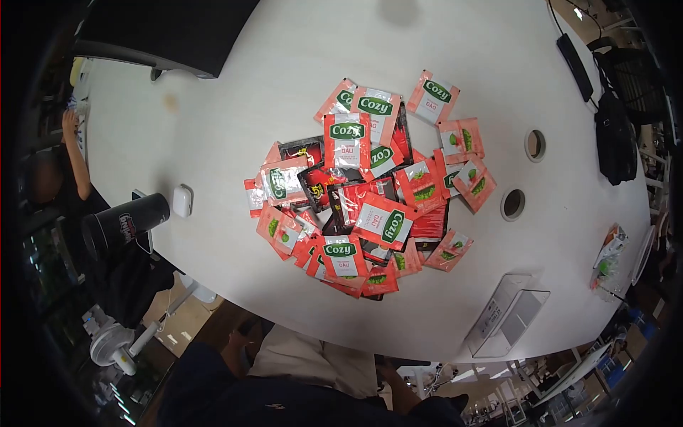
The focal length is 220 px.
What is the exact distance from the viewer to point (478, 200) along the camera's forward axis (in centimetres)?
31.9

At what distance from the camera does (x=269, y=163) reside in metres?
0.311

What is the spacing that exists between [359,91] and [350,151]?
0.284ft

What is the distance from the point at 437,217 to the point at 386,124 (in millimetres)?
162

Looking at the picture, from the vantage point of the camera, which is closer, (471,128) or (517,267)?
(471,128)

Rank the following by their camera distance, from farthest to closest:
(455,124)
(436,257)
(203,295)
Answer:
(203,295)
(436,257)
(455,124)

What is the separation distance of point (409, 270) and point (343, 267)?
11.2 cm

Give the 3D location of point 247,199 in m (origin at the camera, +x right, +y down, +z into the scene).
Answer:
(-0.174, 0.002, 0.333)

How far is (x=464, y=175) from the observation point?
30.9 cm

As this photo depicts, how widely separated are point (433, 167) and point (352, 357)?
0.534 metres

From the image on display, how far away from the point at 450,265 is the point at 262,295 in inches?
14.45

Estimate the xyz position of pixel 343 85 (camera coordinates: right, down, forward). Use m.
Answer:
(-0.013, -0.161, 0.283)

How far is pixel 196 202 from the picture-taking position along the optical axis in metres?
0.341

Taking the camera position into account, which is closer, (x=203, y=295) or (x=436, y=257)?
(x=436, y=257)

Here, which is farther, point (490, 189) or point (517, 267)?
point (517, 267)

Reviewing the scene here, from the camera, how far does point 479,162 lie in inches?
12.04

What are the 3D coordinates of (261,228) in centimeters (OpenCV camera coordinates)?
(-15.1, 5.0, 33.9)

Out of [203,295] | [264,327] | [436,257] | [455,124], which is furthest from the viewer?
[203,295]

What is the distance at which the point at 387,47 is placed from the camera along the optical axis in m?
0.268

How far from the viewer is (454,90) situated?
0.929 feet

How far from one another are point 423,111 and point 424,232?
0.612 feet

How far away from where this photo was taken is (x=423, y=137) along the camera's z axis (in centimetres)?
31.9

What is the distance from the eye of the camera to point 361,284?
13.50 inches
